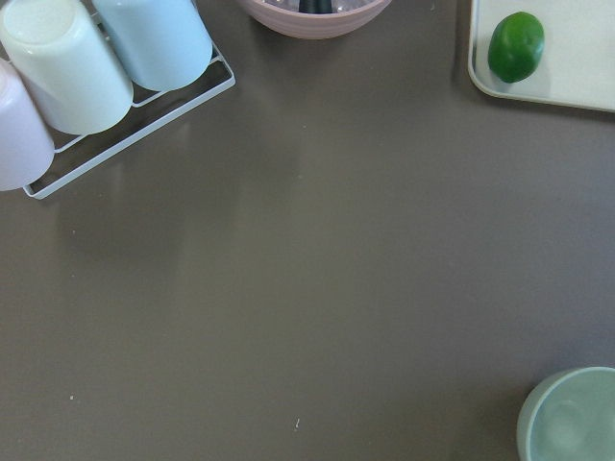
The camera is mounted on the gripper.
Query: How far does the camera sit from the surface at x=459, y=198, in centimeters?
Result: 44.6 centimeters
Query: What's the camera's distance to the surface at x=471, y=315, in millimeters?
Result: 434 millimeters
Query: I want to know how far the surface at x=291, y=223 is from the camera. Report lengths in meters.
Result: 0.437 meters
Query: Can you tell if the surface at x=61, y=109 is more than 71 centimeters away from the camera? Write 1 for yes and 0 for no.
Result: 0
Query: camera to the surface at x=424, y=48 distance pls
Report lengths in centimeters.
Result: 46.2 centimeters
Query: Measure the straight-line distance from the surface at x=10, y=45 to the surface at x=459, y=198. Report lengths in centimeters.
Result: 38.9 centimeters
